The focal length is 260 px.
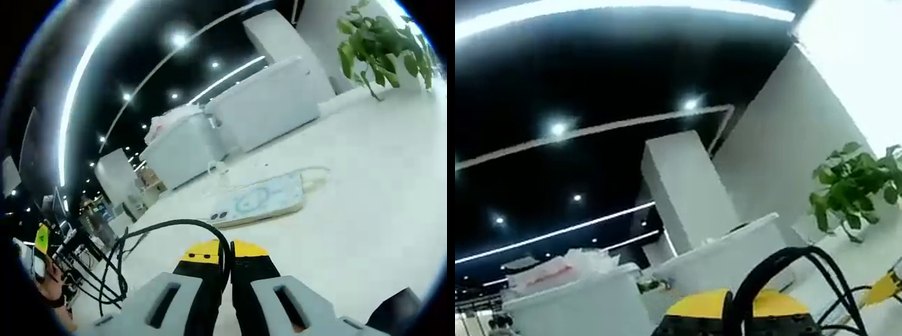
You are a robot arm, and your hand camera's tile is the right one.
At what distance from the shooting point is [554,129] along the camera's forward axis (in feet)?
8.781

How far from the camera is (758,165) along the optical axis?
376.6 centimetres

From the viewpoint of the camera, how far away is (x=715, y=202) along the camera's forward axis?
3179 millimetres

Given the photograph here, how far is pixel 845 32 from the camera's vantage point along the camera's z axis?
1.946 m

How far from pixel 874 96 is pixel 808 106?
2.841 feet

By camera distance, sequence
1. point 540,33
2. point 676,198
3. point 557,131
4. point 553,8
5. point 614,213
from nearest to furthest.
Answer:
point 553,8, point 540,33, point 557,131, point 676,198, point 614,213

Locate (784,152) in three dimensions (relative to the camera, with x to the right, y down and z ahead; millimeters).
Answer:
(1389, -211, 3198)

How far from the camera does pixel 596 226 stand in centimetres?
548.2

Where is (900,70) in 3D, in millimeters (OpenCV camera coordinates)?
(1913, -900, 1530)

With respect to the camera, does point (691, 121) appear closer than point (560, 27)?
No

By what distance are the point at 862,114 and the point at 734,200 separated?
9.555ft

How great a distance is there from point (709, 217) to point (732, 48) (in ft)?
6.759

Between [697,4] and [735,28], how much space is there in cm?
94.6

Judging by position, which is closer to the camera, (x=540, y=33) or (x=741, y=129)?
(x=540, y=33)

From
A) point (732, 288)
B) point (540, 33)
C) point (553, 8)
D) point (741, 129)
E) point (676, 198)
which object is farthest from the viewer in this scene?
point (741, 129)

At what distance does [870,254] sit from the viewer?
0.495m

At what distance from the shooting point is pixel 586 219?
17.126 feet

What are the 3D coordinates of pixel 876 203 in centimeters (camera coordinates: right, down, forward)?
(64.9, 12.6, 67.0)

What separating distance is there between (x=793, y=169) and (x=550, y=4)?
318.2 cm

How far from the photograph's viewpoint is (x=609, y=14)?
6.485 feet

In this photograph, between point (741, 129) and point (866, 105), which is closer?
point (866, 105)

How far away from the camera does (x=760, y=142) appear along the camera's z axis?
361.8cm

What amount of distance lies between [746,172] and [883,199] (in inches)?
136.97
